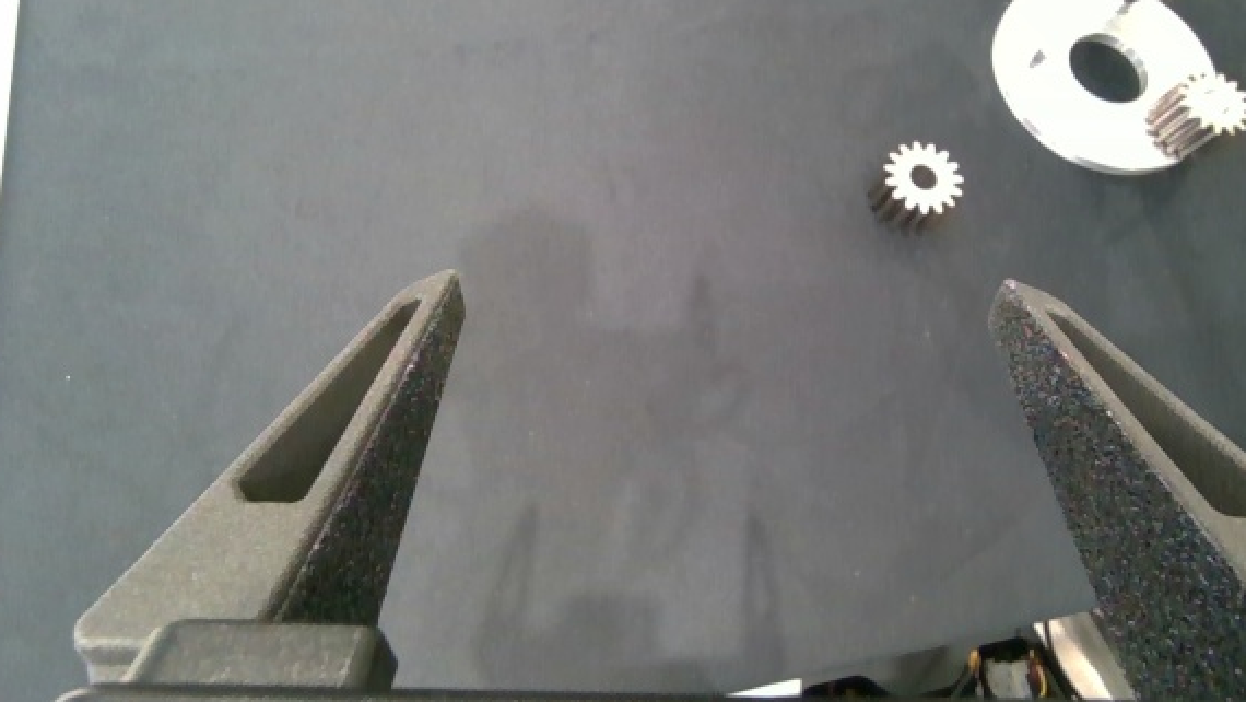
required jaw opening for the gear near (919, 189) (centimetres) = 3.7
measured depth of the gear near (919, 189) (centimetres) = 36.9
